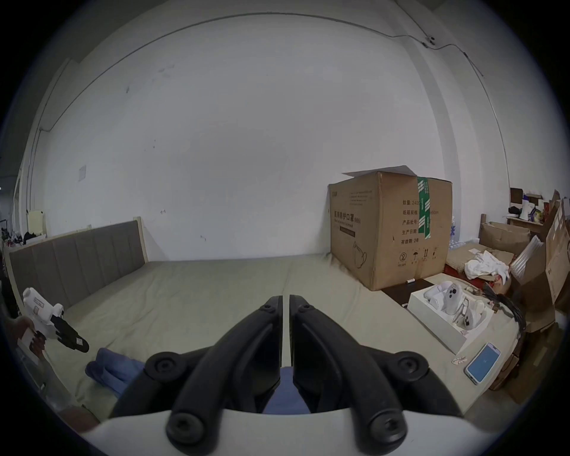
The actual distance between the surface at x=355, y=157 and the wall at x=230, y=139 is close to 92 centimeters.
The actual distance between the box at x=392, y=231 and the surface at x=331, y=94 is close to 118 centimeters.
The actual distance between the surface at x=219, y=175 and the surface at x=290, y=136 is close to 57 centimeters.
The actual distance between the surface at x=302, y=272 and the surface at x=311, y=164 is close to 74 centimeters.
